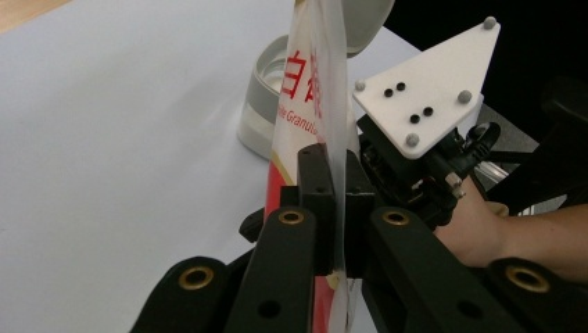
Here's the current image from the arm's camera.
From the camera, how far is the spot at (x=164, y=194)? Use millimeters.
279 mm.
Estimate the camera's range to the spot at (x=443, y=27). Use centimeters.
102.9 cm.
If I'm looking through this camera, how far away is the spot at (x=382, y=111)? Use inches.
5.7 in.
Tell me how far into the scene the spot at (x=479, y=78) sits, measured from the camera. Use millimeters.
139 mm.
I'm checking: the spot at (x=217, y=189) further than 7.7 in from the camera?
Yep.
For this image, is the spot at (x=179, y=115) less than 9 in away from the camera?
Nope.
